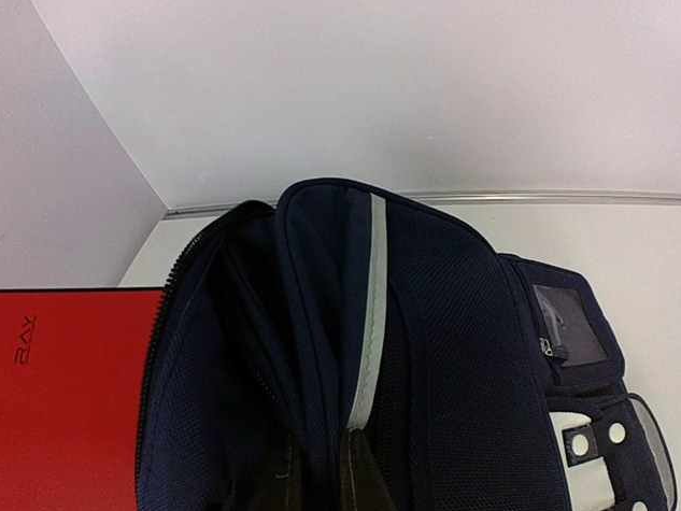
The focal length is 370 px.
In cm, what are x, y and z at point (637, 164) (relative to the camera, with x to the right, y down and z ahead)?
(44.8, -13.8, 42.4)

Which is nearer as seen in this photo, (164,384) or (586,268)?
(164,384)

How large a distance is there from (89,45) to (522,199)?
78.7 cm

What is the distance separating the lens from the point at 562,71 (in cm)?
37.2

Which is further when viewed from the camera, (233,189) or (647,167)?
(233,189)

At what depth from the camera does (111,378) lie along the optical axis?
0.20m

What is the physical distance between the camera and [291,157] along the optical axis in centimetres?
61.1

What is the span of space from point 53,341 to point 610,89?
2.130 ft

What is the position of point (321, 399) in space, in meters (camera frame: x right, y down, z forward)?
(-0.005, 0.037, 0.091)

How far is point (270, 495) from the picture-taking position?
2.36 inches

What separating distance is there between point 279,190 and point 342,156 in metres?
0.16

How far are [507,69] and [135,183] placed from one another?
0.75 m

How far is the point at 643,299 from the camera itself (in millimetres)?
345

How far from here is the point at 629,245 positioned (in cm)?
39.6

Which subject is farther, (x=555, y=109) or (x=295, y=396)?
(x=555, y=109)

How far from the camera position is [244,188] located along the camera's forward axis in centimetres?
70.0

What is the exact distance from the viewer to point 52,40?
479 mm

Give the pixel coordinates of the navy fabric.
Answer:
[458,353]
